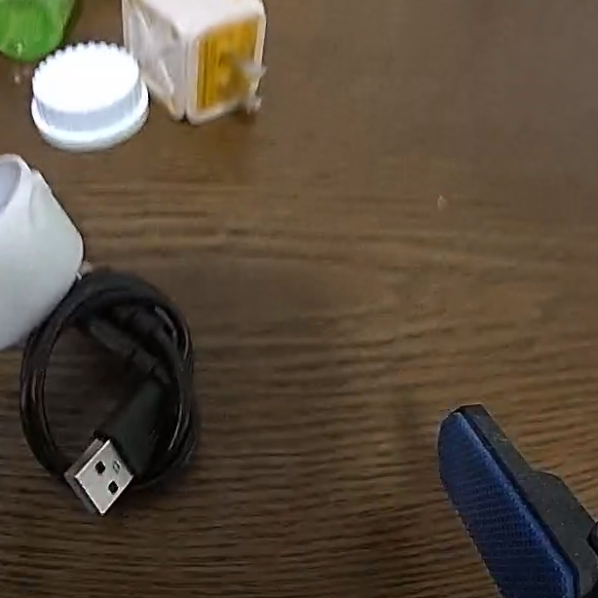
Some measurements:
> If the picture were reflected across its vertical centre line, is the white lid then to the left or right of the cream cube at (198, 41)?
Right
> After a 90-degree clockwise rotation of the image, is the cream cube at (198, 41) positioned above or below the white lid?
Below
